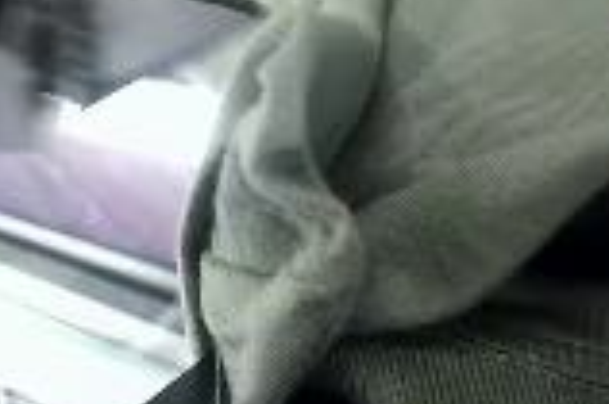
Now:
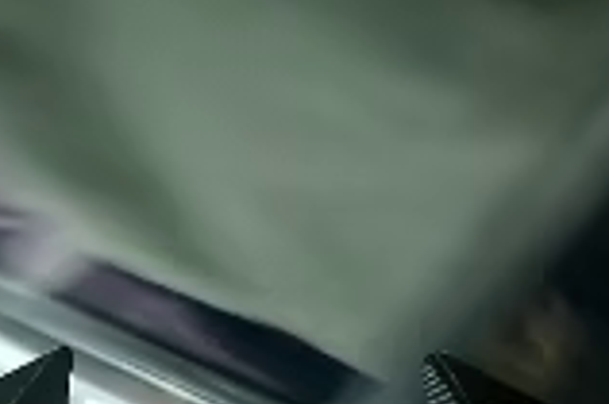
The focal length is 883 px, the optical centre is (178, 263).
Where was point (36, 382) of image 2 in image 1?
on the gripper
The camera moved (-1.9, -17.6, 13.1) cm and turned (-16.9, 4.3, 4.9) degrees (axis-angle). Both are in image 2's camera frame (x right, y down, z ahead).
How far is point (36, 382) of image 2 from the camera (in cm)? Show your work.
Same point in image 1: it moves with the camera, so can't triangulate
Depth ≈ 15.4 cm
